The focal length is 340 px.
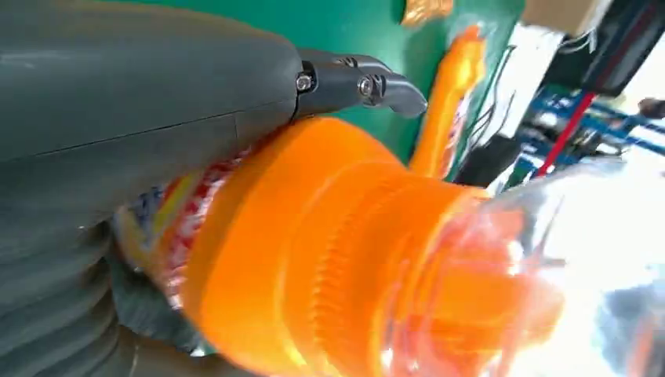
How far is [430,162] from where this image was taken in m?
0.62
